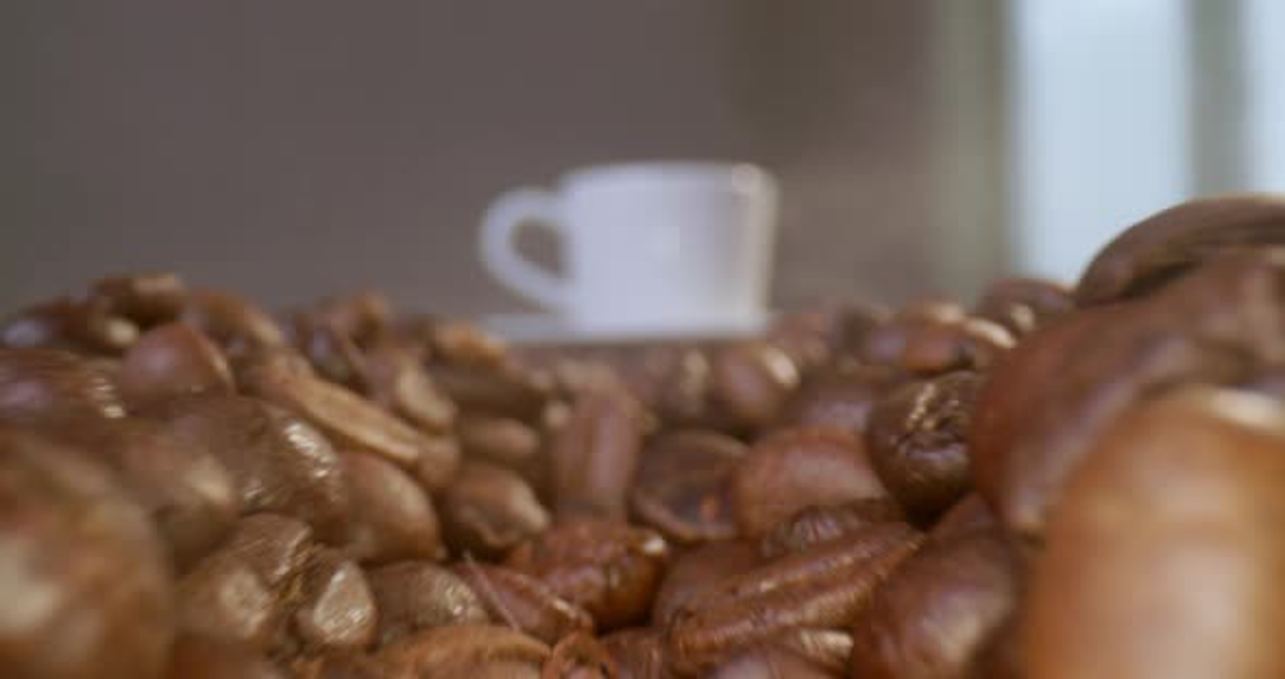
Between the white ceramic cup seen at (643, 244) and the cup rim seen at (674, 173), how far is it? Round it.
around 0.02m
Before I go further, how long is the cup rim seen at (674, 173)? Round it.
around 0.06m
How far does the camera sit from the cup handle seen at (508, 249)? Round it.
around 0.51m
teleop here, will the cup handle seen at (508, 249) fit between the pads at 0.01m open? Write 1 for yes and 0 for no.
0
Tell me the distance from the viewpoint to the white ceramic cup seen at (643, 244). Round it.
around 0.48m
